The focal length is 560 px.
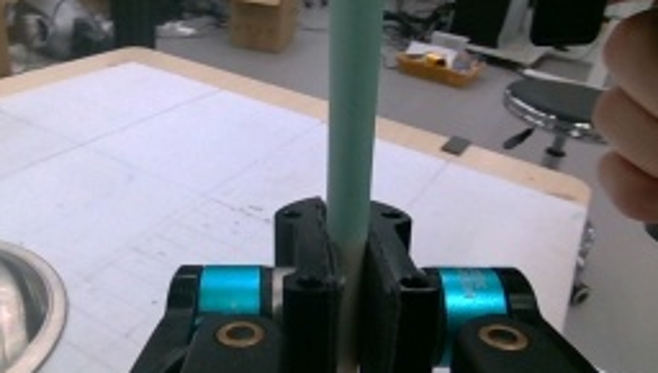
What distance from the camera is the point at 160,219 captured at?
366 mm

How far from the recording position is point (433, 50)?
3025 millimetres

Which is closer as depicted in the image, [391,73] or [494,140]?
[494,140]

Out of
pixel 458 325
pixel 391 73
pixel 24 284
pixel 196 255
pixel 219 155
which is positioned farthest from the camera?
pixel 391 73

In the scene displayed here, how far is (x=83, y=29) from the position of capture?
2355mm

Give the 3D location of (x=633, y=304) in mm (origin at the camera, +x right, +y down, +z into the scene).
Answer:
(809, 319, 1537)

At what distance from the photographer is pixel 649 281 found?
164.8 centimetres

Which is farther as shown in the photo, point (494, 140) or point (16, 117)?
point (494, 140)

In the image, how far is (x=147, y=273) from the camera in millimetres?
315

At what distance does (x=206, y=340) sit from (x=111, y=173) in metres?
0.38

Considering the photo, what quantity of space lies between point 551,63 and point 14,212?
366.2 centimetres

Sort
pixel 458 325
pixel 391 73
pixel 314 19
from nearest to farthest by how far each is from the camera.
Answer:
pixel 458 325
pixel 391 73
pixel 314 19

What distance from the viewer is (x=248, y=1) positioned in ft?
9.53

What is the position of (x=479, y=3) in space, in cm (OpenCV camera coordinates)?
(86.0, -105.1, 337.8)

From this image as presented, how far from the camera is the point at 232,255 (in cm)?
34.4

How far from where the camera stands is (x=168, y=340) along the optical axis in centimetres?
7.3

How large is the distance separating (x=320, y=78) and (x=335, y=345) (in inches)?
106.42

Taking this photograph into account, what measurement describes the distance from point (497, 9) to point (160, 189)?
10.826 feet

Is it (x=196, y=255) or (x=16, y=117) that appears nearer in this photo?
(x=196, y=255)

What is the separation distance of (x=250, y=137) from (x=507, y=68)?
3.14m

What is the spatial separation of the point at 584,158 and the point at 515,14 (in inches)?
60.92

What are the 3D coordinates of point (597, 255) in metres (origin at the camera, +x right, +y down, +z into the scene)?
(0.803, 0.212, 1.735)

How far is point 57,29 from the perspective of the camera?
2310 millimetres
